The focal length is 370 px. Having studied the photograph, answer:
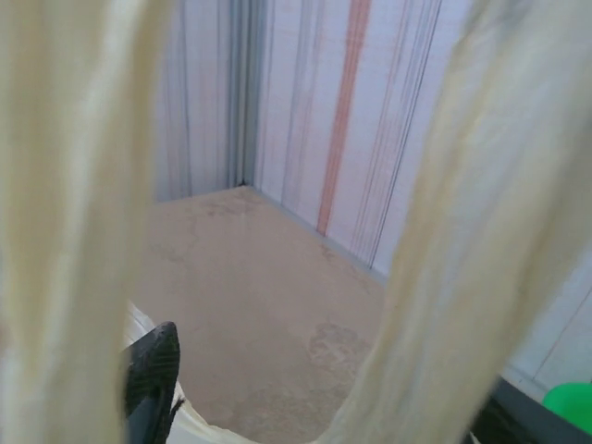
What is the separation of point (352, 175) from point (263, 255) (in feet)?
0.713

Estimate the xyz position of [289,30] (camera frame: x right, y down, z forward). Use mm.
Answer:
(-7, -370, 707)

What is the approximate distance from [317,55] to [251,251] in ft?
1.238

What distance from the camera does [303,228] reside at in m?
0.745

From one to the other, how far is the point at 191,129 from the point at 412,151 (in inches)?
19.63

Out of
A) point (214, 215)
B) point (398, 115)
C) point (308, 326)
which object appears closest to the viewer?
point (308, 326)

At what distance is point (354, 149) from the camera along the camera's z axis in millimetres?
646

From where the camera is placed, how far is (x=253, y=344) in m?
0.468

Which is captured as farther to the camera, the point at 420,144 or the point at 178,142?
the point at 178,142

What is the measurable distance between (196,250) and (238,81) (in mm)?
415

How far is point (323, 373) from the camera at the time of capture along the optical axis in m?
0.440

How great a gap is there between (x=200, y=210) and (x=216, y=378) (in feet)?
1.347

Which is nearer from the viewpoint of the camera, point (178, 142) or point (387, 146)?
point (387, 146)

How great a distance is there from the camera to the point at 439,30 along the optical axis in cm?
48.2

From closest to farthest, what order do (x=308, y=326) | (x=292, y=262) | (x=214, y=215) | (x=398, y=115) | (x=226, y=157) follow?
1. (x=308, y=326)
2. (x=398, y=115)
3. (x=292, y=262)
4. (x=214, y=215)
5. (x=226, y=157)

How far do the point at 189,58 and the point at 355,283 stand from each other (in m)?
0.561

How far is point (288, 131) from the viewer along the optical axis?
78.2 centimetres

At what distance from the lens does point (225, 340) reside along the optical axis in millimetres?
468

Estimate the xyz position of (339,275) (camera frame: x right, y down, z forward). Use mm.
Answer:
(78, 94, 617)

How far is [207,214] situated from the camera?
752 mm

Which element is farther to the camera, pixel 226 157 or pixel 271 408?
pixel 226 157

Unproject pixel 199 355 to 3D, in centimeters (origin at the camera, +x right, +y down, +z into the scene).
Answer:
(-11.6, 16.6, 44.4)

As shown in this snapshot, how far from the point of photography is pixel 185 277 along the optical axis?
0.571 m
